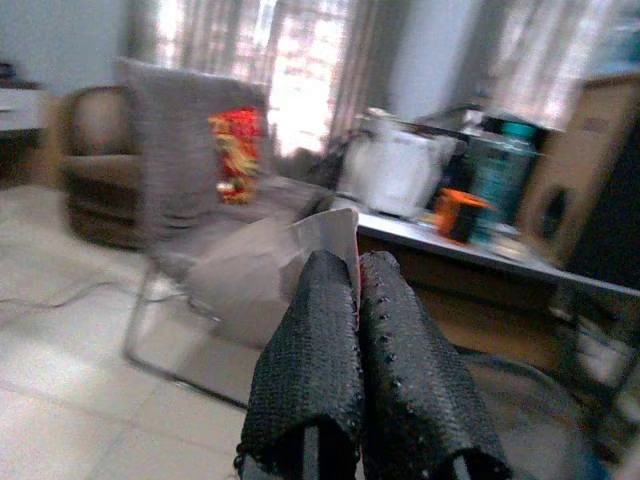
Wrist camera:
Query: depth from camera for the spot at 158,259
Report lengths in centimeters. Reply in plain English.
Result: The camera sees the spot at 158,259 at a depth of 107.6 centimetres.
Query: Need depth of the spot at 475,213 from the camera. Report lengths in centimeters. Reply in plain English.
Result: Measured from the camera, the spot at 475,213 is 75.3 centimetres away.
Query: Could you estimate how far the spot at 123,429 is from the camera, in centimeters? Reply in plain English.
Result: The spot at 123,429 appears at a camera distance of 102.9 centimetres.
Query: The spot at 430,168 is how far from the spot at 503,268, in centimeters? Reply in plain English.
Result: Measured in 3D, the distance from the spot at 503,268 to the spot at 430,168 is 23.4 centimetres.
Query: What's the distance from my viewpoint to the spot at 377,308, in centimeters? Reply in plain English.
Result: The camera sees the spot at 377,308 at a depth of 7.1 centimetres.
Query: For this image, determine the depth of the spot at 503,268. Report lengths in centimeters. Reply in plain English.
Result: The spot at 503,268 lies at roughly 74.9 centimetres from the camera.
